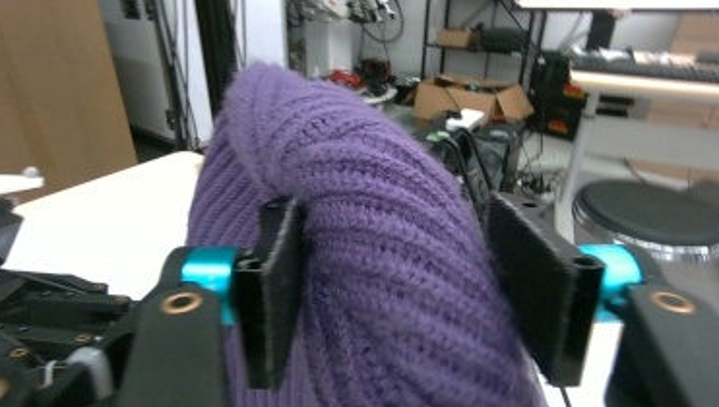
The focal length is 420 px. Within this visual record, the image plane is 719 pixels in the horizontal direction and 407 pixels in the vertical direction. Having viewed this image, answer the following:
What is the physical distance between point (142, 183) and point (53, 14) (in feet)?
4.55

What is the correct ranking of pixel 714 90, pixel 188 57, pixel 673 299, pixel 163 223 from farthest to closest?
pixel 188 57 > pixel 714 90 > pixel 163 223 > pixel 673 299

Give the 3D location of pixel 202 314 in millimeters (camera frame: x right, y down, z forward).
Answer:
(-24, 17, 63)

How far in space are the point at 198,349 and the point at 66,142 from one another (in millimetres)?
2033

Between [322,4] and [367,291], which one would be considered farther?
[322,4]

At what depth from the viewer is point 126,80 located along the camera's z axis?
2.20m

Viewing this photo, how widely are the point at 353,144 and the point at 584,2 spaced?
64.92 inches

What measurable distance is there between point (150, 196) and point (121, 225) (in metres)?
0.07

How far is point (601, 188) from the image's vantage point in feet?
3.57

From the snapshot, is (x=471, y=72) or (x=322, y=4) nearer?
(x=322, y=4)

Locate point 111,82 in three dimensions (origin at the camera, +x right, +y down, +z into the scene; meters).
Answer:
(-1.051, -0.513, 1.764)

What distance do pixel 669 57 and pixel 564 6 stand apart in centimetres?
38.5

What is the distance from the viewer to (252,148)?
0.341ft

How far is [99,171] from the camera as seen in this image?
184.1 cm

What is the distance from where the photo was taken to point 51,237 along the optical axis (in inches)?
17.49

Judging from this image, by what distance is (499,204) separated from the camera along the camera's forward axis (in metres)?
0.10

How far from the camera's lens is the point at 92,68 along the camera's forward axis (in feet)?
5.53

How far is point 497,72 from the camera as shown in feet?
10.12

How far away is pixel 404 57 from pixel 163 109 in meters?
1.98

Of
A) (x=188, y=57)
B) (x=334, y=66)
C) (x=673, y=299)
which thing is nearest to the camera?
(x=673, y=299)

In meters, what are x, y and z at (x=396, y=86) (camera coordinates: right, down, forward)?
(0.282, -0.904, 3.270)

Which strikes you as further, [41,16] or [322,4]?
[322,4]

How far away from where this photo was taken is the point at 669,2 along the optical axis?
1.32m
